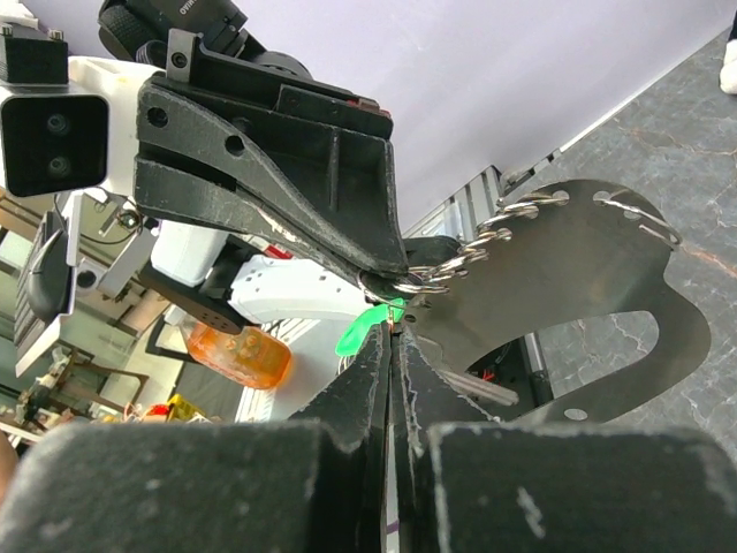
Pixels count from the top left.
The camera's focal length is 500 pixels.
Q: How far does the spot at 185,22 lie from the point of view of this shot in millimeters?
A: approx. 255 millimetres
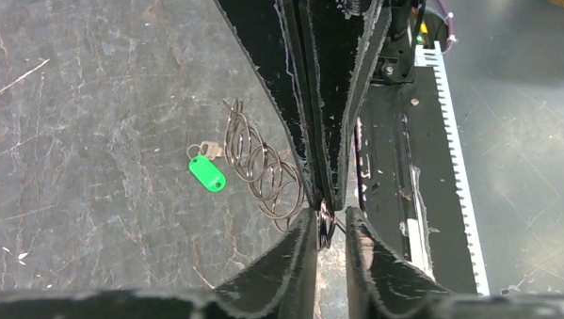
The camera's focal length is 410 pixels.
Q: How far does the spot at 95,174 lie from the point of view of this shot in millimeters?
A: approx. 458 millimetres
